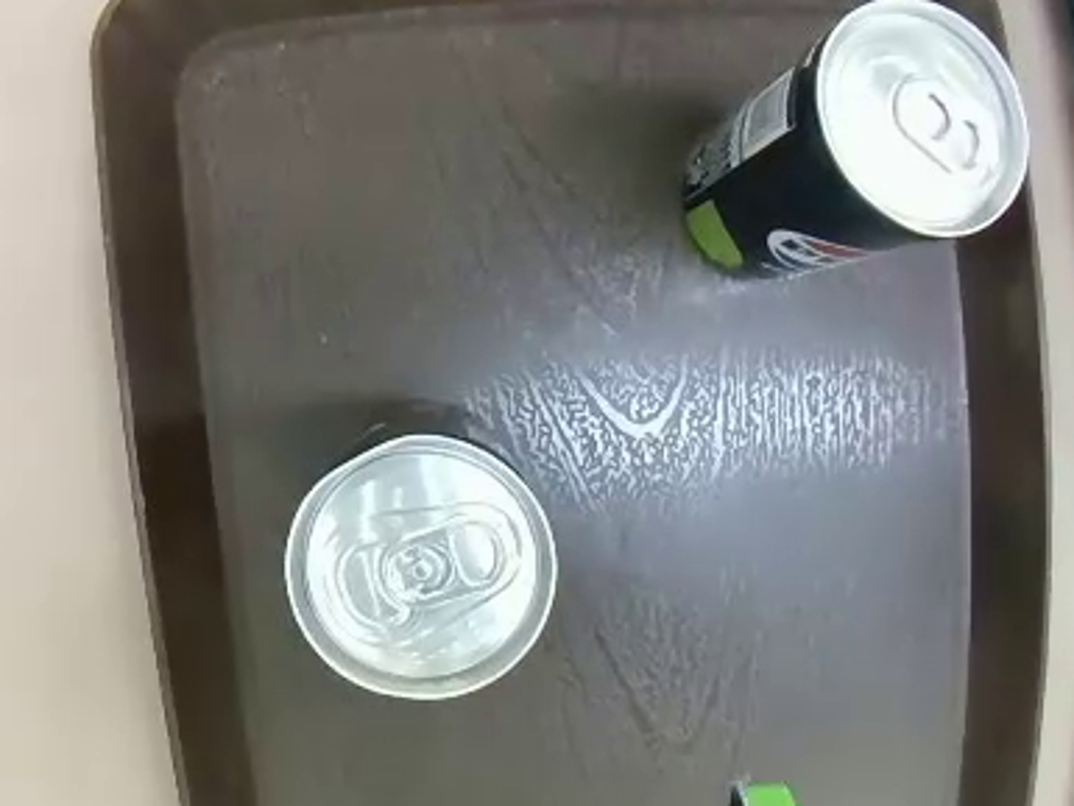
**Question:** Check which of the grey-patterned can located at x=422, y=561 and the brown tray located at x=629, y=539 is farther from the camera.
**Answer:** brown tray

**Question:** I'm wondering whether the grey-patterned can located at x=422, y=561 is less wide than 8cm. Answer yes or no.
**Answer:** yes

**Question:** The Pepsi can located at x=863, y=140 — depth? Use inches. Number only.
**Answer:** 7.0

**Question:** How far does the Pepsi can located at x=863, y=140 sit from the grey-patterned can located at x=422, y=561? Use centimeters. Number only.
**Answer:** 12.2

